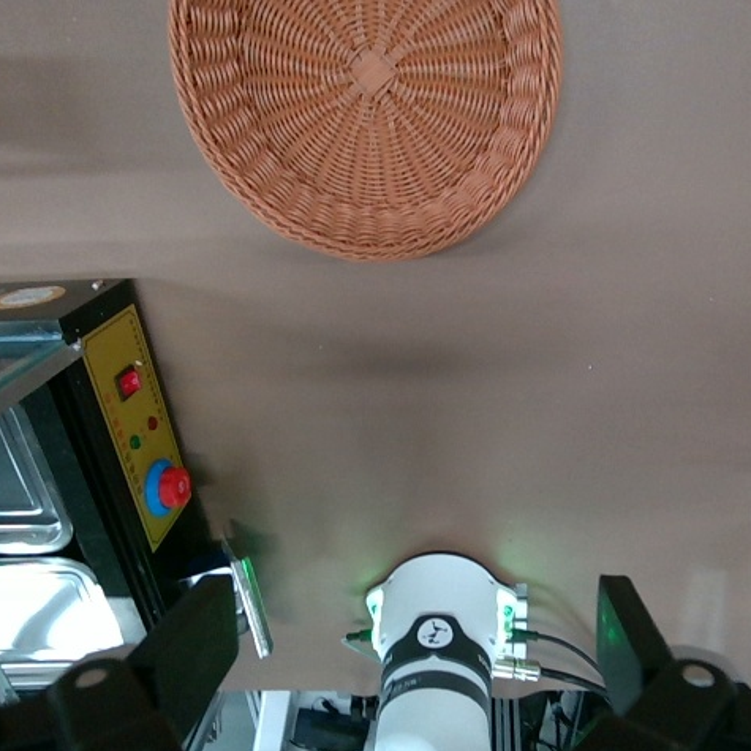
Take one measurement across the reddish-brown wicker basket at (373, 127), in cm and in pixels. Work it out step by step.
Real size ≈ 28.1 cm
Opposite edges: (192, 130), (549, 130)
Apparent size = 549 - 192 = 357 px
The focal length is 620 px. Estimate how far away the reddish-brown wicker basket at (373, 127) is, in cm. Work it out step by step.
Distance from the camera = focal length × real size / apparent size = 620 × 28.1 / 357 = 48.8 cm
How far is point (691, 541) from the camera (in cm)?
73.1
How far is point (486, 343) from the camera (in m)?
0.618
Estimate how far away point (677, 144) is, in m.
0.530
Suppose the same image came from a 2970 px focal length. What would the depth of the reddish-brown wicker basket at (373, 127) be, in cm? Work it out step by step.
Distance from the camera = focal length × real size / apparent size = 2970 × 28.1 / 357 = 233.8 cm
